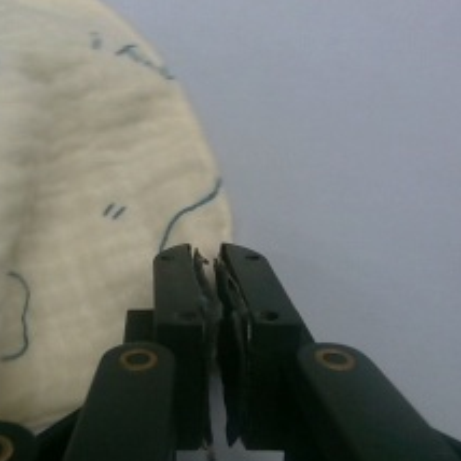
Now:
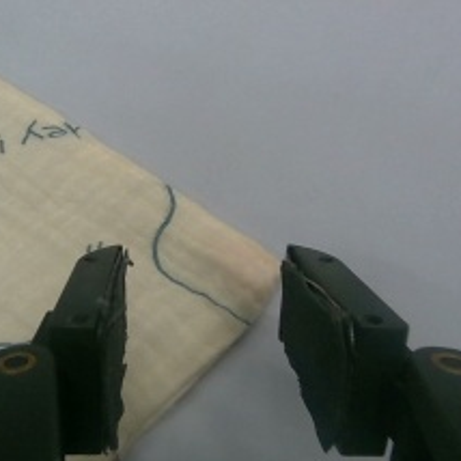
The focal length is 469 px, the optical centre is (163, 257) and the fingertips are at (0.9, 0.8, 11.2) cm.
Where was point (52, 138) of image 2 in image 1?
[146, 69]
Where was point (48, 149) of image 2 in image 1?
[139, 78]
